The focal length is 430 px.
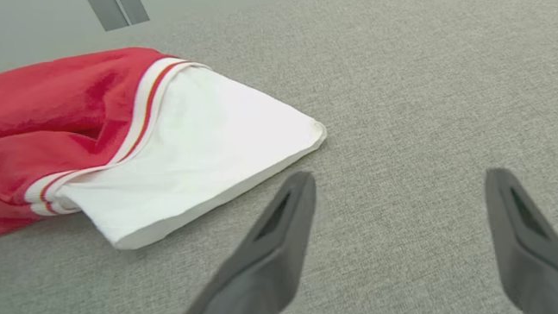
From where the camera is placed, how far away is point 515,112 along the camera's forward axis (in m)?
0.235

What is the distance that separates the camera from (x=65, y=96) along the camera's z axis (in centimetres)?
30.1

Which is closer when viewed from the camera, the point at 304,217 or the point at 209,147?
the point at 304,217

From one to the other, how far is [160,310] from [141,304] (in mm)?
11

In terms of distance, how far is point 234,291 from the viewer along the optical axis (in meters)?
0.077

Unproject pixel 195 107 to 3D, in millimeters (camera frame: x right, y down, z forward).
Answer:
(-51, -32, 290)

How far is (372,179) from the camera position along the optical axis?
0.228 m

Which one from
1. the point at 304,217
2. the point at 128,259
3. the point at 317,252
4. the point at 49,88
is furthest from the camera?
the point at 49,88

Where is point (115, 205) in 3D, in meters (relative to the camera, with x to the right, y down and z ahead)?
(-0.079, 0.024, 0.237)

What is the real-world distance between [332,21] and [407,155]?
18.8 cm

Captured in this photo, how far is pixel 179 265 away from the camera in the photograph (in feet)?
0.733

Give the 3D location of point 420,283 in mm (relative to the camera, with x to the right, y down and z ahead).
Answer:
(63, 58, 185)

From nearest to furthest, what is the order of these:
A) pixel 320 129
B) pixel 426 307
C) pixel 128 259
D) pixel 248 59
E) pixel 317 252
1. pixel 426 307
2. pixel 317 252
3. pixel 128 259
4. pixel 320 129
5. pixel 248 59

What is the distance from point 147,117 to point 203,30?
0.543 ft

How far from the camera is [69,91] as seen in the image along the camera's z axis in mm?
302

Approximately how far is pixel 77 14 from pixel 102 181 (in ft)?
2.117

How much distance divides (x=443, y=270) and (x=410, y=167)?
0.205 feet

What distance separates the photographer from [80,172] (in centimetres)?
25.4

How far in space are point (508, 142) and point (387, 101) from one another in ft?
0.271

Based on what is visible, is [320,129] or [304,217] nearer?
[304,217]

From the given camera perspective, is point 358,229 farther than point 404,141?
No

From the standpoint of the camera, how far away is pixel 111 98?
293 millimetres

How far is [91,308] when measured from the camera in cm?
22.0
